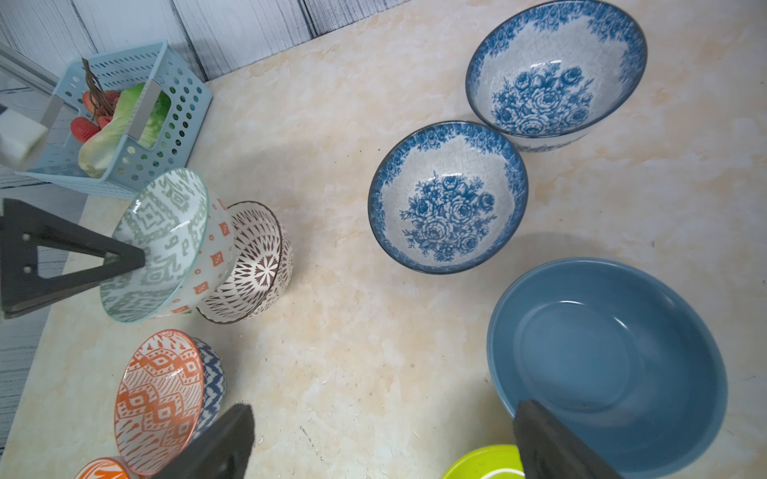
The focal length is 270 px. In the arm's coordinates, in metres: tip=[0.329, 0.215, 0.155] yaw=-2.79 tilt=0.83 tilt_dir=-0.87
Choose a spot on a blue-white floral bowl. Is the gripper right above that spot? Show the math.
Blue-white floral bowl: at (448, 188)
Going straight down, the gripper lands at: (441, 367)
Offset right in the image ~ 0.016 m
Offset up in the image ~ 0.150 m
Image right, in the arm's axes = (cos(yaw), sin(yaw)) = (cos(-2.79), sin(-2.79)) = (-0.939, -0.344)
Image up, in the arm's axes = (-sin(yaw), cos(yaw)) = (0.344, -0.939)
Move = offset right * image right + offset up * image up = 0.016 * (-0.939, -0.344) + 0.150 * (0.344, -0.939) = (0.037, -0.146) m
Goal = tip + move = (0.329, 0.215) + (0.037, -0.146) = (0.366, 0.069) m
Length of the move = sqrt(0.037**2 + (-0.146)**2) = 0.151 m
Lined up (within 0.02 m)? 0.151 >= 0.02, so no
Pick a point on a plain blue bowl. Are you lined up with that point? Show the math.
Plain blue bowl: at (600, 345)
Going straight down, the gripper lands at: (441, 367)
Offset right in the image ~ 0.111 m
Offset up in the image ~ 0.018 m
Image right, in the arm's axes = (cos(yaw), sin(yaw)) = (cos(-2.79), sin(-2.79)) = (-0.939, -0.344)
Image up, in the arm's axes = (-sin(yaw), cos(yaw)) = (0.344, -0.939)
Move = offset right * image right + offset up * image up = 0.111 * (-0.939, -0.344) + 0.018 * (0.344, -0.939) = (-0.098, -0.055) m
Goal = tip + move = (0.329, 0.215) + (-0.098, -0.055) = (0.231, 0.160) m
Length of the move = sqrt((-0.098)**2 + (-0.055)**2) = 0.112 m
Lined up (within 0.02 m)? 0.112 >= 0.02, so no
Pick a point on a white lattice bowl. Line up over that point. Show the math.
White lattice bowl: at (177, 220)
Going straight down, the gripper lands at: (441, 367)
Offset right in the image ~ -0.213 m
Offset up in the image ~ 0.113 m
Image right, in the arm's axes = (cos(yaw), sin(yaw)) = (cos(-2.79), sin(-2.79)) = (-0.939, -0.344)
Image up, in the arm's axes = (-sin(yaw), cos(yaw)) = (0.344, -0.939)
Move = offset right * image right + offset up * image up = -0.213 * (-0.939, -0.344) + 0.113 * (0.344, -0.939) = (0.239, -0.033) m
Goal = tip + move = (0.329, 0.215) + (0.239, -0.033) = (0.568, 0.182) m
Length of the move = sqrt(0.239**2 + (-0.033)**2) = 0.241 m
Lined up before moving (within 0.02 m)? 0.241 >= 0.02, so no
